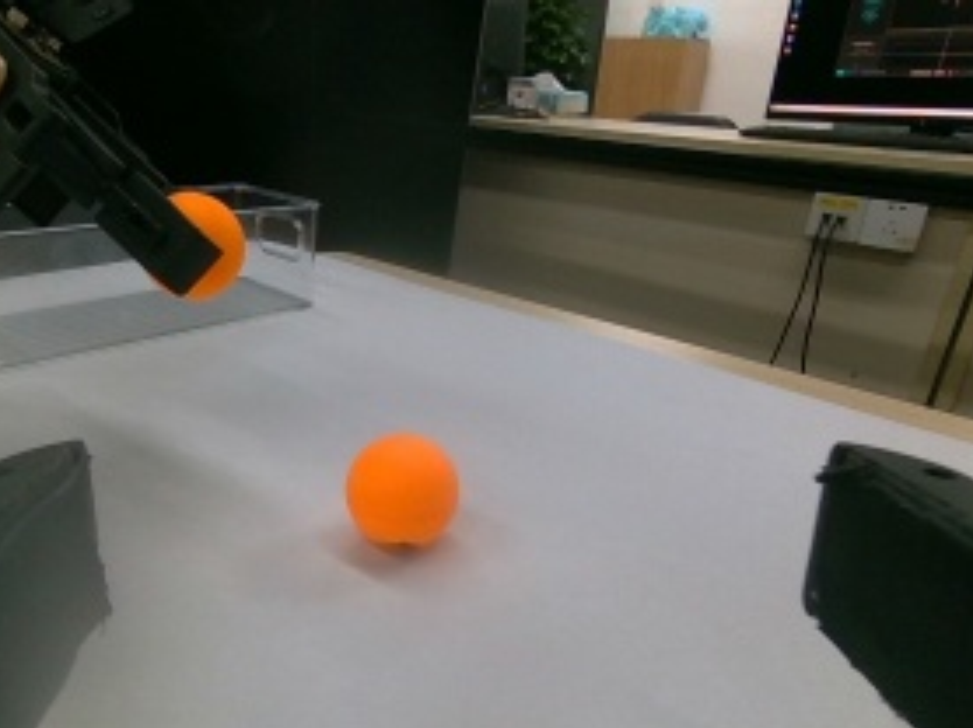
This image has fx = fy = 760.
The vertical direction in the picture that takes the monitor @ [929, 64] to the orange ball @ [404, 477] is down.
Relative to the monitor, the orange ball in camera depth is closer.
Horizontally in the image, the orange ball is, relative to the monitor, to the left.
